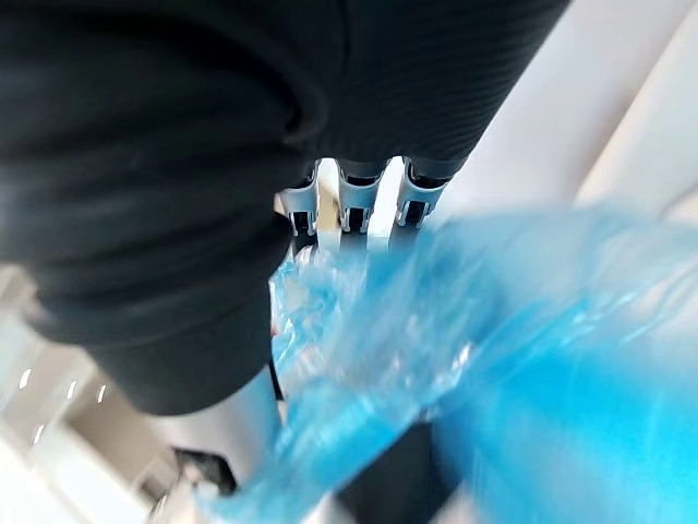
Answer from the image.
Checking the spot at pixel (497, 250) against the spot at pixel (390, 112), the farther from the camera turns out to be the spot at pixel (497, 250).
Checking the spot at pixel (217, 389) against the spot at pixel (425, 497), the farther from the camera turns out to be the spot at pixel (425, 497).
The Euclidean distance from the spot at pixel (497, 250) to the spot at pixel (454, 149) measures 1.8 in.
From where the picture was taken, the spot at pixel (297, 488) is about 3.1 in away.
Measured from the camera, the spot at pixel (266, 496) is 3.1 in away.
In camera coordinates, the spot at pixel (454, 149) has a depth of 3.2 in.
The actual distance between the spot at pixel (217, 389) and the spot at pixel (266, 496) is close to 1.2 in.
